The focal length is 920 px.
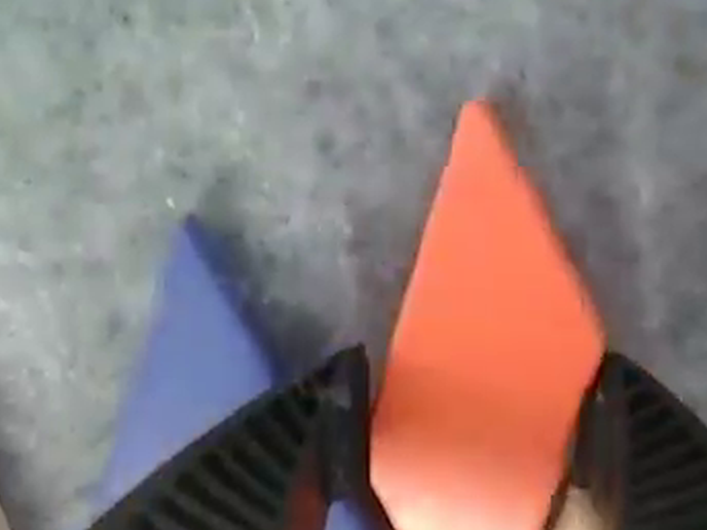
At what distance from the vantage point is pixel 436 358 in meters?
0.12

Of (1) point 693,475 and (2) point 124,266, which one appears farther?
(2) point 124,266

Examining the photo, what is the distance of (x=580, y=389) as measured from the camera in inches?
4.49

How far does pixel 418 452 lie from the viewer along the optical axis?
0.390ft

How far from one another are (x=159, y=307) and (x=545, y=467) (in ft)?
0.19

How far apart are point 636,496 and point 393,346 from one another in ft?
0.12

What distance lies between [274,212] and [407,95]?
2.4cm

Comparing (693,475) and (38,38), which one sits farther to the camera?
(38,38)

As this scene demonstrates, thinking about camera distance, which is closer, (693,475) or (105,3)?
(693,475)

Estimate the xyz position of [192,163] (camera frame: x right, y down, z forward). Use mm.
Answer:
(-22, -14, 128)

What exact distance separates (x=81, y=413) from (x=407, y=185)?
5.7 centimetres

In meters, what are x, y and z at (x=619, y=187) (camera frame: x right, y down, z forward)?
(0.034, -0.010, 0.117)

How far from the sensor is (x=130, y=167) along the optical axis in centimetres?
13.0

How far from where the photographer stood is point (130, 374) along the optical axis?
0.440ft

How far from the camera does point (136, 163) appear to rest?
0.13m

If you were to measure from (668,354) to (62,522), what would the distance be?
0.09 meters

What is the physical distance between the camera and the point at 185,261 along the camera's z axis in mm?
124

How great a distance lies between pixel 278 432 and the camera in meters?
0.11

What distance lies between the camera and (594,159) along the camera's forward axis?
0.12 meters

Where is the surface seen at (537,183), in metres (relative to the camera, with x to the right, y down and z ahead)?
(0.024, -0.011, 0.119)

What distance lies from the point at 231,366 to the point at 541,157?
0.160ft
